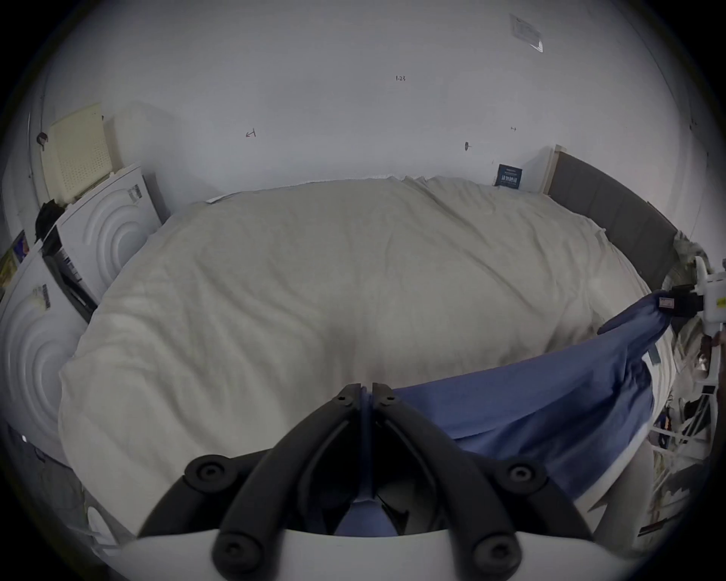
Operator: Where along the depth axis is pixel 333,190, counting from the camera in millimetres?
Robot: Depth: 695 millimetres.
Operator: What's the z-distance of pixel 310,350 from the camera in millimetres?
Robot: Roughly 277 millimetres from the viewpoint.
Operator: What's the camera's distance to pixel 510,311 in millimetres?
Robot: Pixel 510,311 sits about 319 millimetres away.
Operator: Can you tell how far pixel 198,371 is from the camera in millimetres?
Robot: Somewhere near 240 millimetres.
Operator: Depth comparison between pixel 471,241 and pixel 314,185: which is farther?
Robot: Probably pixel 314,185.
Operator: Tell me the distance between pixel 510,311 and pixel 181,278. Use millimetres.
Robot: It's about 678 millimetres.
